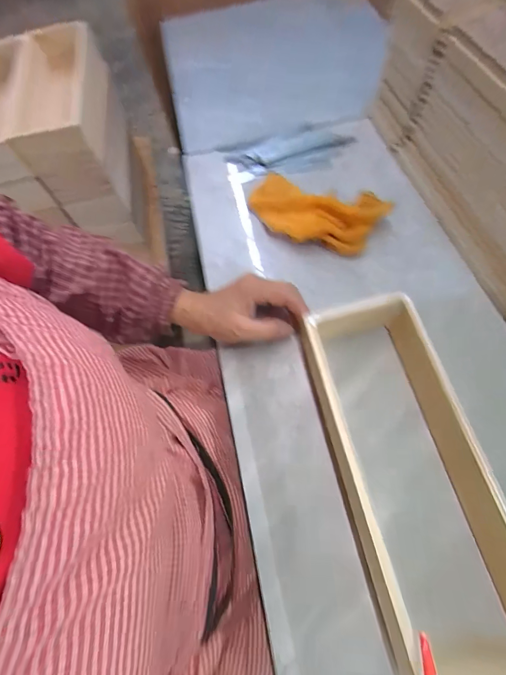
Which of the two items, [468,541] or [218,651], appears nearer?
[468,541]

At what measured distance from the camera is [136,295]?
1.043ft

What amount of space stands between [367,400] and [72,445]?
262mm

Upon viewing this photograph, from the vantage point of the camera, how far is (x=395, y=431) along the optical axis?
12.40 inches

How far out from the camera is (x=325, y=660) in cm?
26.5

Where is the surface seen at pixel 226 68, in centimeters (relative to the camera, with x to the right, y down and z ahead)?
(-5.0, -49.9, 60.1)

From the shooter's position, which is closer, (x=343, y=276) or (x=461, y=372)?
(x=461, y=372)

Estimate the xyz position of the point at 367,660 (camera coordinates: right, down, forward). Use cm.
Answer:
(8.7, 24.4, 25.8)

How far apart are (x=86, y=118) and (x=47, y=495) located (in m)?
0.76

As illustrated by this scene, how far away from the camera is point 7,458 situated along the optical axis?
0.466 feet

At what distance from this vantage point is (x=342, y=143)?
48.5cm

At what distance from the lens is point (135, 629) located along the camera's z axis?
0.507 ft

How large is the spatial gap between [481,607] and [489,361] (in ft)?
0.68

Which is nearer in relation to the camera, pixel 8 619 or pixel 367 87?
pixel 8 619

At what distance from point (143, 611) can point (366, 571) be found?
0.17 m

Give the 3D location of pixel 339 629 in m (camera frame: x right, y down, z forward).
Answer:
(0.068, 0.230, 0.269)

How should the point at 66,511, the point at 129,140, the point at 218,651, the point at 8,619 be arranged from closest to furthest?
the point at 8,619 → the point at 66,511 → the point at 218,651 → the point at 129,140

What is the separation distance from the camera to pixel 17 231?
0.29 m

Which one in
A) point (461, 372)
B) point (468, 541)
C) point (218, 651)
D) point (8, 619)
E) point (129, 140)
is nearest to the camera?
point (8, 619)

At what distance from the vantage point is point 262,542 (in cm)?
29.6

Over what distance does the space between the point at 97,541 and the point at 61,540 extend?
1.8 centimetres

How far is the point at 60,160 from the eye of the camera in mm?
479

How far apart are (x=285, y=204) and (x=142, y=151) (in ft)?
2.25
